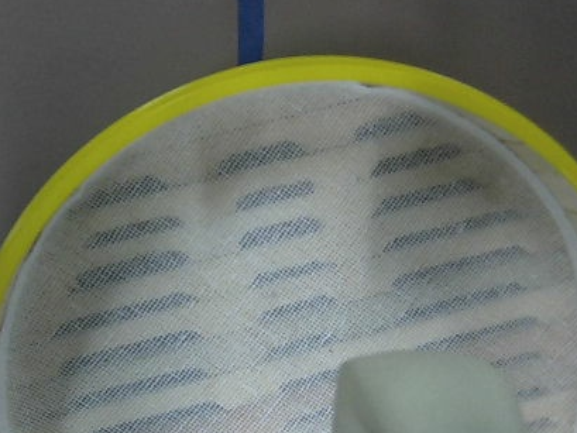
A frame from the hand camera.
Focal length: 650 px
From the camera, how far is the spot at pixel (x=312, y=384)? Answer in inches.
9.6 in
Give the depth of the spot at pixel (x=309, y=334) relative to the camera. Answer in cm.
24.1 cm
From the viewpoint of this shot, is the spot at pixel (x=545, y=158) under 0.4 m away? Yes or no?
yes
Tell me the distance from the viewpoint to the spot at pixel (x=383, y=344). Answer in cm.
24.6 cm
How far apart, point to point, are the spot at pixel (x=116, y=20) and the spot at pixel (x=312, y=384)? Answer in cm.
15.2 cm
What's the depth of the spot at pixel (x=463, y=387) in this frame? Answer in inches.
6.4 in
